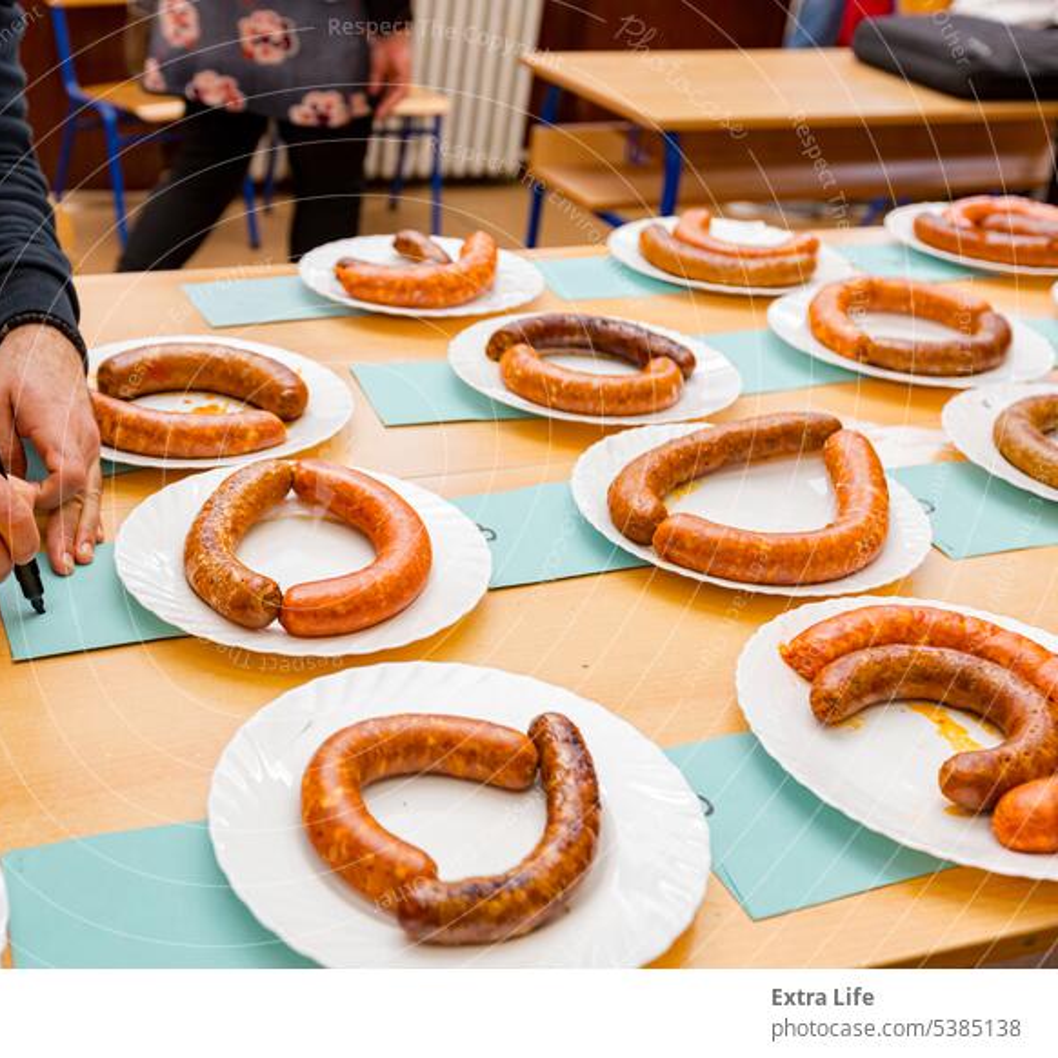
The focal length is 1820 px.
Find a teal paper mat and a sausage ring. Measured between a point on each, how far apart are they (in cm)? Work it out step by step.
Teal paper mat: pixel (133, 904), depth ≈ 85.3 cm
Sausage ring: pixel (413, 866), depth ≈ 83.7 cm
Gap in the image plane ≈ 13.3 cm
Depth gap = 85.3 − 83.7 = 1.6 cm
Total distance = √(gap in the image plane² + depth gap²) = √(13.3² + 1.6²) = 13.4 cm
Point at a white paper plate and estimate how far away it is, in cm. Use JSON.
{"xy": [457, 826], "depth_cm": 89.8}
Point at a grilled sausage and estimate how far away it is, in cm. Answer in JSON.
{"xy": [391, 760], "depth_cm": 91.0}
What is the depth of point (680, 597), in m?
1.094
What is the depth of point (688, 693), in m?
1.005
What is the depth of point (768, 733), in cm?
95.7
